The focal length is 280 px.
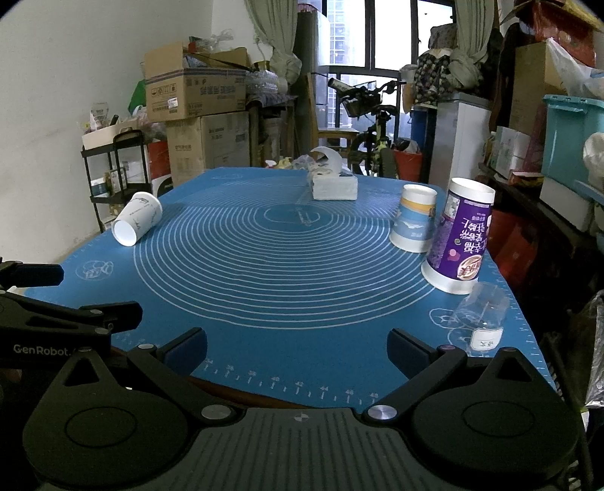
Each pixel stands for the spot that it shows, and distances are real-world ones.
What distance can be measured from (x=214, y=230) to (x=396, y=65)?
10.967 feet

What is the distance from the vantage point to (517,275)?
737 millimetres

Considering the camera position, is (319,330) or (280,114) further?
(280,114)

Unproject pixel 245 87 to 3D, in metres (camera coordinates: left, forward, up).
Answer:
(0.307, 1.252, 0.946)

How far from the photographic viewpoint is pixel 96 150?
95.5 cm

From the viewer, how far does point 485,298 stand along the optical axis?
22.3 cm

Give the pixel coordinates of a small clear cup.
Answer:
(483,315)

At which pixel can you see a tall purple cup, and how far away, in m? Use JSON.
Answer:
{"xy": [460, 236], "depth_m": 0.274}

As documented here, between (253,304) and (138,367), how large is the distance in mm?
215

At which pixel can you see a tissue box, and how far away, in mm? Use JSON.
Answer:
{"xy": [333, 183], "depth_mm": 532}

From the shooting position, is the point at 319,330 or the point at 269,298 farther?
the point at 269,298

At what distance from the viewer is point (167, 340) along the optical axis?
0.779 ft

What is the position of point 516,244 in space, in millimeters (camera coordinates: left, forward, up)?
(-721, 755, 74)

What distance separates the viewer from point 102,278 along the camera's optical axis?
31.6 cm

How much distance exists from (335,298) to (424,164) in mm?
2241

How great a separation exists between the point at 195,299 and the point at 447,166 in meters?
1.688

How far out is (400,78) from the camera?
257.0 cm

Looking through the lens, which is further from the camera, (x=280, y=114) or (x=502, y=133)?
(x=280, y=114)

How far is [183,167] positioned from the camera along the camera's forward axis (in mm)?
1206

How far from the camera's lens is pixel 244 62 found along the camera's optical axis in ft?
3.911

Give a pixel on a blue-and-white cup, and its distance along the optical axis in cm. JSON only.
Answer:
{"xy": [415, 224], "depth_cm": 36.6}
